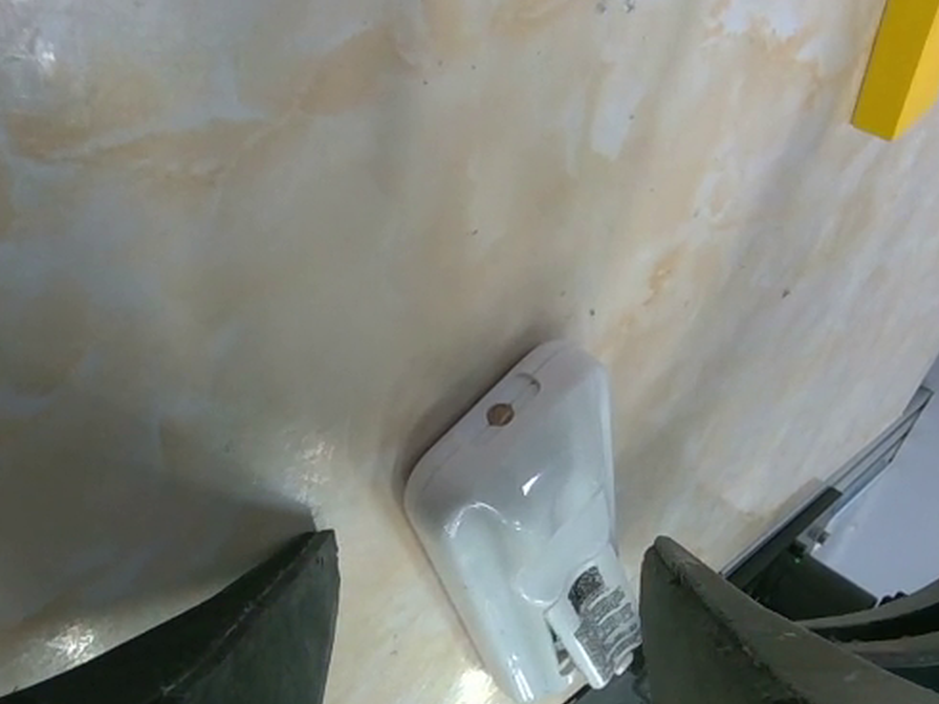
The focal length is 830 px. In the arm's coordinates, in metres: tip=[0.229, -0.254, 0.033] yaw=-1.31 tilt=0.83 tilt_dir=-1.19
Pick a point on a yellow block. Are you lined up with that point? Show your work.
Yellow block: pixel (892, 77)
Spot straight below the gripper: (432, 521)
Gap right in the picture ≈ 0.169 m
Gap up in the picture ≈ 0.037 m
Picture right, in the arm's axes = (cos(yaw), sin(yaw)) = (cos(-1.31), sin(-1.31)) = (0.258, -0.966)
Picture up, in the arm's axes = (-sin(yaw), cos(yaw)) = (0.966, 0.258)
Move = gap right * picture right + gap up * picture up = 0.169 * (0.258, -0.966) + 0.037 * (0.966, 0.258) = (0.079, -0.154) m
Target = tip + move = (0.229, -0.254) + (0.079, -0.154) = (0.308, -0.408) m
Distance to move = sqrt(0.079^2 + (-0.154)^2) = 0.173 m
Lined up (within 0.02 m)? 0.173 >= 0.02, so no
